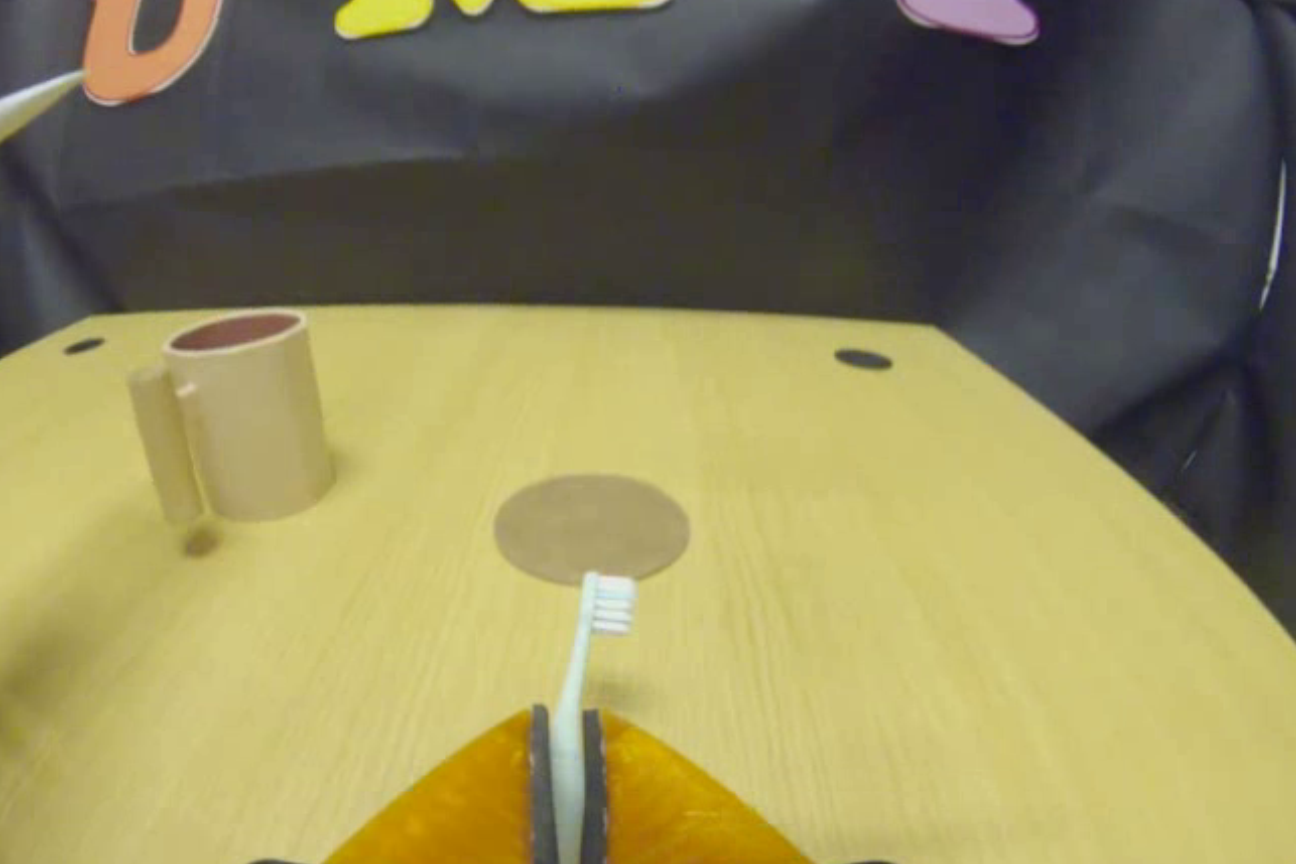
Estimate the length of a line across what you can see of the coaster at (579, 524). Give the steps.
Real size ≈ 9.0 cm
Edge pixels: (494, 529), (688, 529)
Size in pixels = 688 - 494 = 194 px
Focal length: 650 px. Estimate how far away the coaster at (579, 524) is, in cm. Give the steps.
Distance from the camera = focal length · real size / size in pixels = 650 · 9.0 / 194 = 30.2 cm
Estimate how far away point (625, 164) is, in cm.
57.5
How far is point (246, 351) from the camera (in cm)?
25.8
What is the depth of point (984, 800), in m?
0.151
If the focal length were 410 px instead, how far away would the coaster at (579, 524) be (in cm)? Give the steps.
Distance from the camera = focal length · real size / size in pixels = 410 · 9.0 / 194 = 19.0 cm
